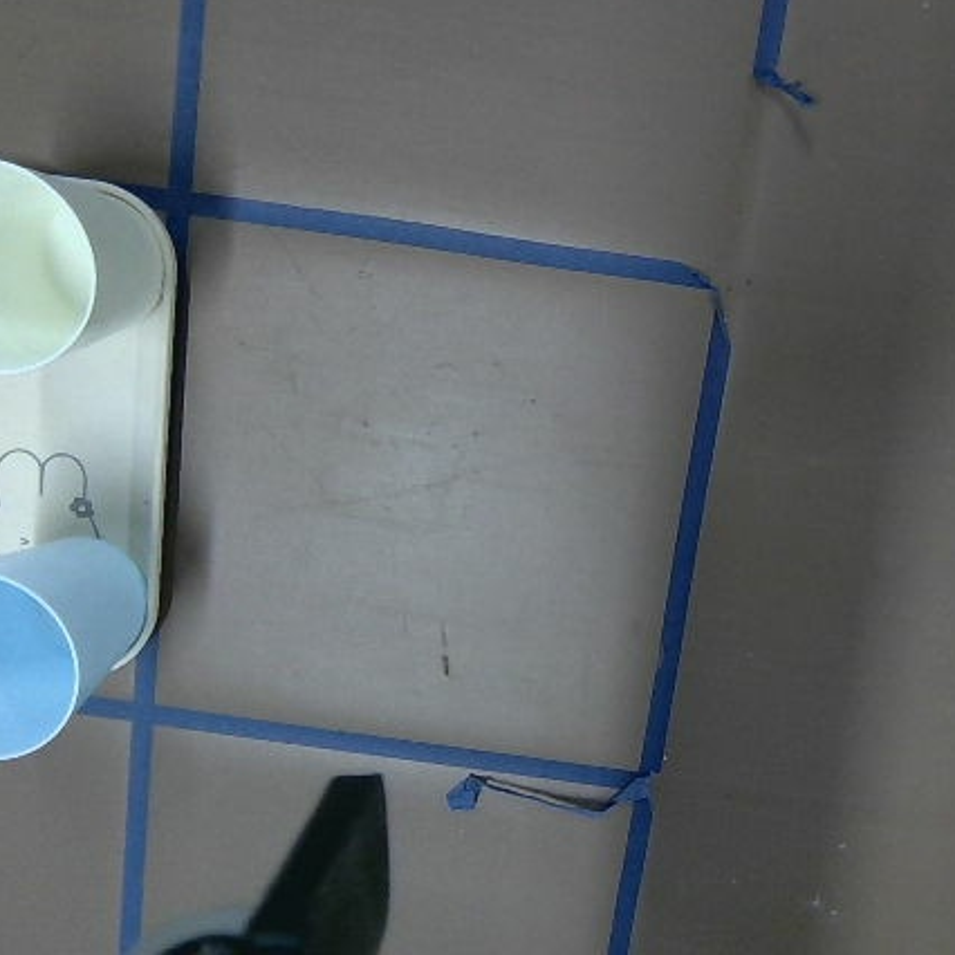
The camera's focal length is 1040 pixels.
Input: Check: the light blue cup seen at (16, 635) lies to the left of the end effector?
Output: yes
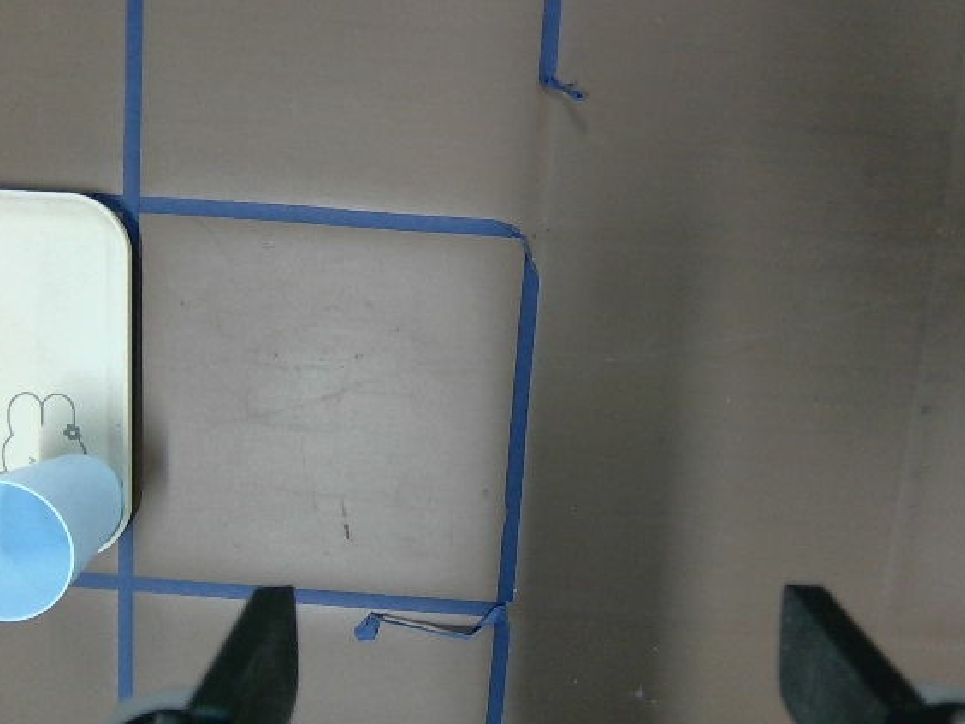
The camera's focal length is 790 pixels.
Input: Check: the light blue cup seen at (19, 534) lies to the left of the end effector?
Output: yes
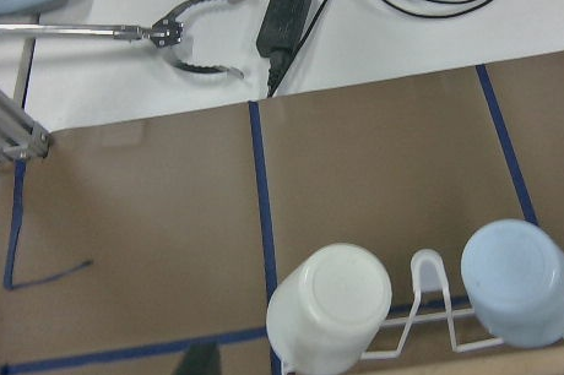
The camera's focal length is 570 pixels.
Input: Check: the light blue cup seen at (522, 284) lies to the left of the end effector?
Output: no
